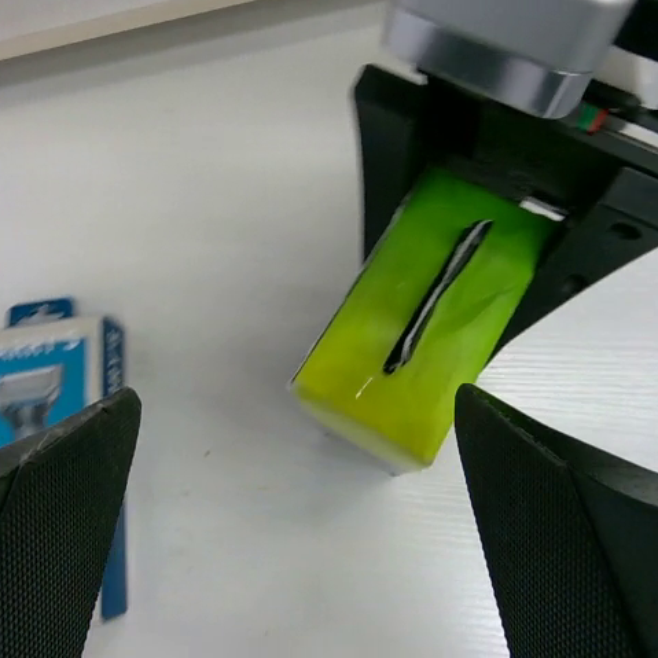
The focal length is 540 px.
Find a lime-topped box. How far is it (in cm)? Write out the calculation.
Location: (414, 334)
Edges: (356, 282), (490, 355)
Span in the image = √((490 - 356)² + (355 - 282)²) = 153 px
True span ≈ 5.0 cm
Depth = focal length · true span / span in the image = 540 · 5.0 / 153 = 17.6 cm
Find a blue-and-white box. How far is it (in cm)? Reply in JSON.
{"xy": [19, 379], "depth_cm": 35.4}
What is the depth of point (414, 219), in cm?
18.8
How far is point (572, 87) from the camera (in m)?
0.098
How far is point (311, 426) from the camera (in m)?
0.357
